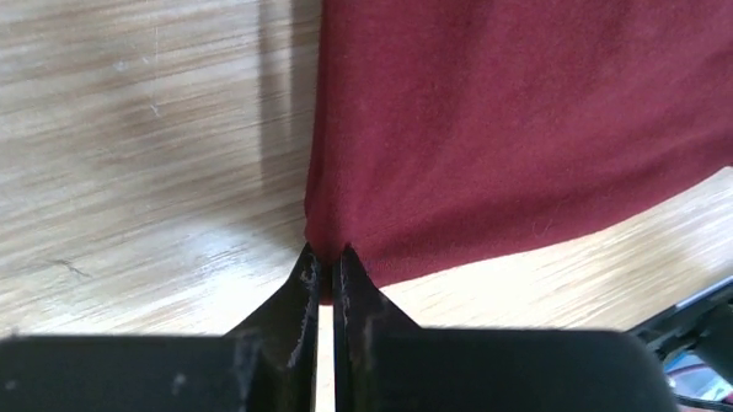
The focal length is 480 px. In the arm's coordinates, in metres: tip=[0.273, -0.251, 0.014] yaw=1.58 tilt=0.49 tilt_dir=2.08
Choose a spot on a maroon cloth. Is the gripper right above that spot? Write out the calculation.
Maroon cloth: pixel (526, 84)
Spot straight below the gripper: (324, 245)
Gap right in the picture: about 0.067 m
Gap up in the picture: about 0.042 m
Picture right, in the arm's axes = (cos(yaw), sin(yaw)) = (cos(1.58), sin(1.58)) = (-0.009, 1.000)
Picture up, in the arm's axes = (-sin(yaw), cos(yaw)) = (-1.000, -0.009)
Move = gap right * picture right + gap up * picture up = 0.067 * (-0.009, 1.000) + 0.042 * (-1.000, -0.009) = (-0.043, 0.067) m
Goal = tip + move = (0.273, -0.251) + (-0.043, 0.067) = (0.230, -0.184) m
Distance to move = sqrt((-0.043)^2 + 0.067^2) = 0.080 m
Lined up (within 0.02 m)? 0.080 >= 0.02, so no
